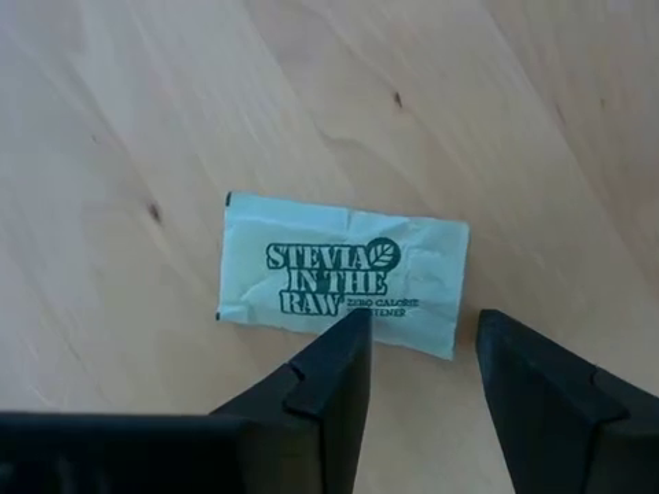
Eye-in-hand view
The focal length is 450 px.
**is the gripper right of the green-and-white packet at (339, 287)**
yes

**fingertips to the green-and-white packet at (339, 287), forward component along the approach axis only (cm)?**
0.6cm

